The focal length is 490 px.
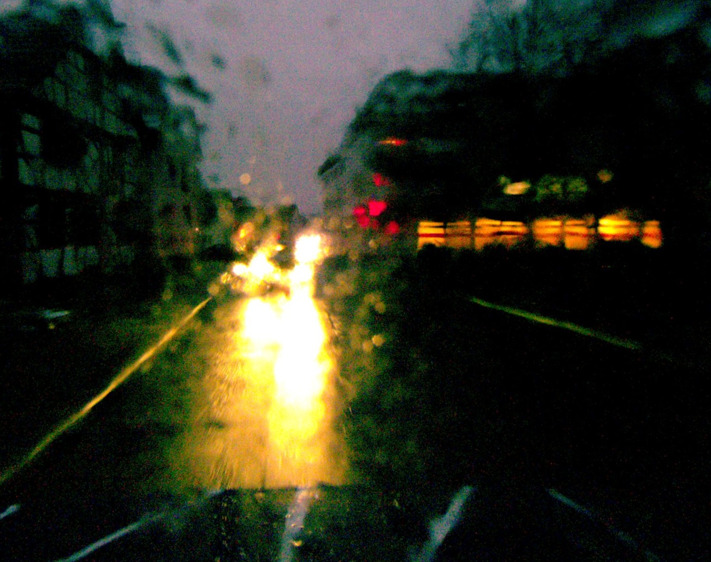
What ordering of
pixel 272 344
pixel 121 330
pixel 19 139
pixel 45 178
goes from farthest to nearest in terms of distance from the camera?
pixel 45 178 > pixel 19 139 > pixel 121 330 > pixel 272 344

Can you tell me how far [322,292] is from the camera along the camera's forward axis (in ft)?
49.6

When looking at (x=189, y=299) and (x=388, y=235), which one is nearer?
(x=189, y=299)

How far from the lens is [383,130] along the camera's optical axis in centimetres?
3530

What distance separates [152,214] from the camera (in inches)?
760

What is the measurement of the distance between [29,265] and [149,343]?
219 inches

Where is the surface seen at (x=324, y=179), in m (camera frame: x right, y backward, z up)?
(-4.13, -63.58, 13.50)

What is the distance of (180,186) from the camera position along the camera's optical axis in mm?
22981

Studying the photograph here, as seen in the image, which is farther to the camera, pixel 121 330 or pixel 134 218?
pixel 134 218

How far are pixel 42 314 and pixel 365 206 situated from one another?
92.9ft

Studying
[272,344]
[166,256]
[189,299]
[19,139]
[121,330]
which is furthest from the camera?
[166,256]

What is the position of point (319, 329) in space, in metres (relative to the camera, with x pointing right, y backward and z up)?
(-0.70, -9.22, -0.91)

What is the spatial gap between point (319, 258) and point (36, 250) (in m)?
39.4

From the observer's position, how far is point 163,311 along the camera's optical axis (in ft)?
37.2

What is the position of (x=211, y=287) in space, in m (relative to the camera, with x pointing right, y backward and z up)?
(-5.32, -17.48, -0.26)

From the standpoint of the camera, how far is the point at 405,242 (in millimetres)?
36567

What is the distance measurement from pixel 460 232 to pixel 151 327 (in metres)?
29.8

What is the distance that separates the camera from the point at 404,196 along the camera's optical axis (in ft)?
118

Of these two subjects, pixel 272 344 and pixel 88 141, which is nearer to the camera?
pixel 272 344

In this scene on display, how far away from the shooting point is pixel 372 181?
3416 cm

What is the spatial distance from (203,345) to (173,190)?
52.6 ft

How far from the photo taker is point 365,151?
3540 cm

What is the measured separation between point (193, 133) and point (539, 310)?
21.5 meters
